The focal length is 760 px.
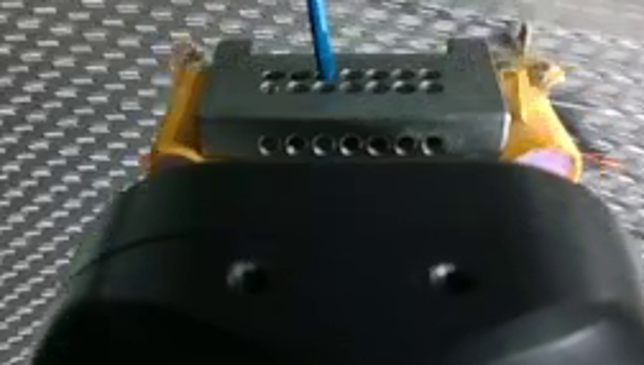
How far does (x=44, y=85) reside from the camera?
486 millimetres

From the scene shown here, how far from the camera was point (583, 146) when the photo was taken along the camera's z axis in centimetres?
47.2

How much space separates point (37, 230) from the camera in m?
0.54

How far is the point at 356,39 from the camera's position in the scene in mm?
455

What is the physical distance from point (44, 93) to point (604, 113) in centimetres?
34.5

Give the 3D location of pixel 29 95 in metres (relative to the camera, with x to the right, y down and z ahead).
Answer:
(-0.185, -0.055, 0.490)

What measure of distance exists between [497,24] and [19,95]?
29.8cm

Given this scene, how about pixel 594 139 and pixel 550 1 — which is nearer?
pixel 550 1

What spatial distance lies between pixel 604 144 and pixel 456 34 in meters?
0.12

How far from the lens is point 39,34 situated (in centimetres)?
47.0

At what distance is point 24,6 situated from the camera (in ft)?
1.52

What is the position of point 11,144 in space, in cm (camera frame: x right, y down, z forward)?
(-20.4, -2.5, 50.8)

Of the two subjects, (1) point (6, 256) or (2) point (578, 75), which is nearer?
(2) point (578, 75)

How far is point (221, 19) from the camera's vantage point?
17.91 inches

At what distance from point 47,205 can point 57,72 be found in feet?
0.33

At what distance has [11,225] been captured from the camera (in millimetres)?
540
